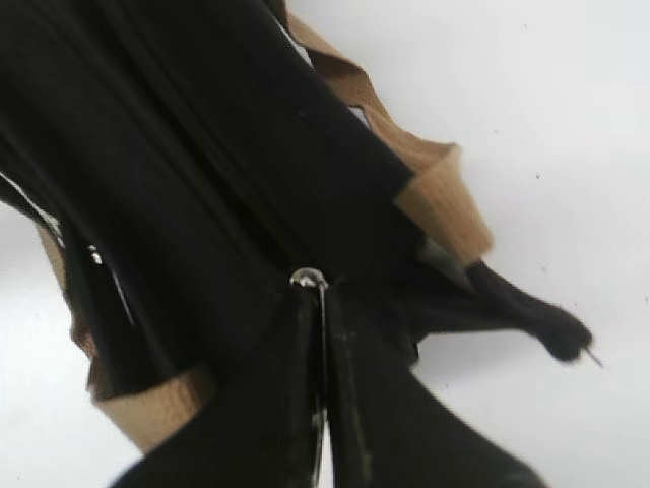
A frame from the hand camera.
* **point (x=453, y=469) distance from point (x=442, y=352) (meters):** 0.25
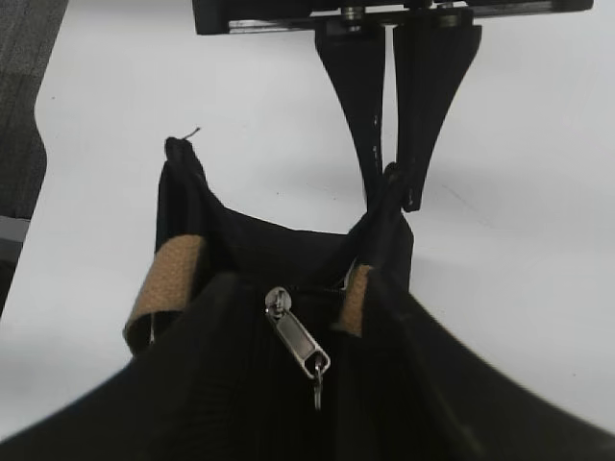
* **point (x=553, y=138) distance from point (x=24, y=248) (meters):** 0.43
